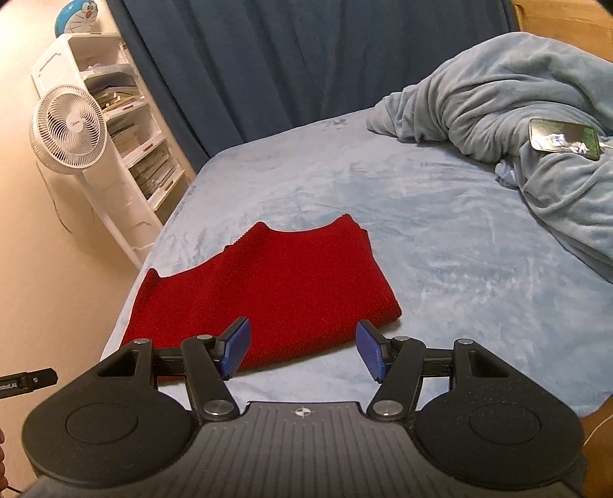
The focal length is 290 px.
Give the range difference of the crumpled grey-blue blanket seen at [517, 126] relative to the spot at pixel [441, 386]. Reply in plain English. If something is missing from the image, reply "skip". Answer: Just about 161 mm.
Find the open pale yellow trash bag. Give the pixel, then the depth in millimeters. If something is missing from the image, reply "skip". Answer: skip
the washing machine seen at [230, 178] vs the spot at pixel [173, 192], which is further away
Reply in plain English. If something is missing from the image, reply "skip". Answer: skip
